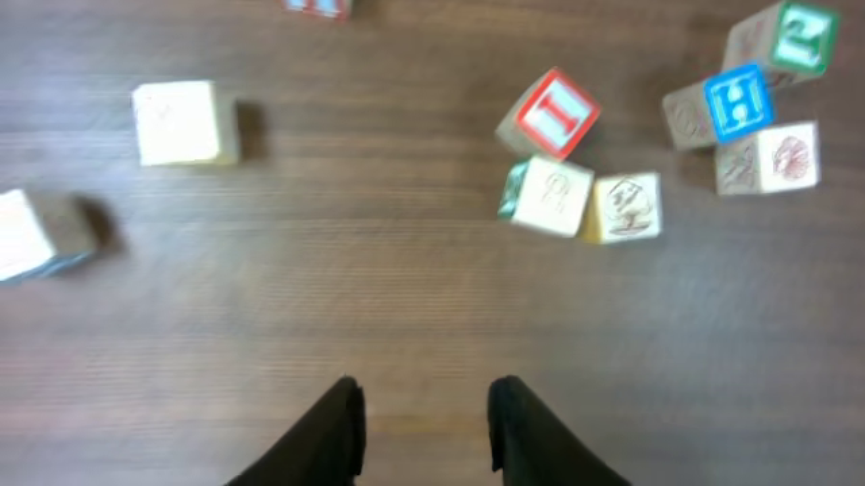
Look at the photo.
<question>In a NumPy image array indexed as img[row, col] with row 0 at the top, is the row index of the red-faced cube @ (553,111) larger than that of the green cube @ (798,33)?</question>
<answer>yes</answer>
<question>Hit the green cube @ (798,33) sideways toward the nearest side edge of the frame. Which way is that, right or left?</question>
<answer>right</answer>
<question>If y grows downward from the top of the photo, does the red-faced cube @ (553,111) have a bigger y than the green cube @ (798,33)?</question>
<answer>yes</answer>
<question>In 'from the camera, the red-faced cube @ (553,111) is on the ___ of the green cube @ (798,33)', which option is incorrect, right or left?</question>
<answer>right</answer>
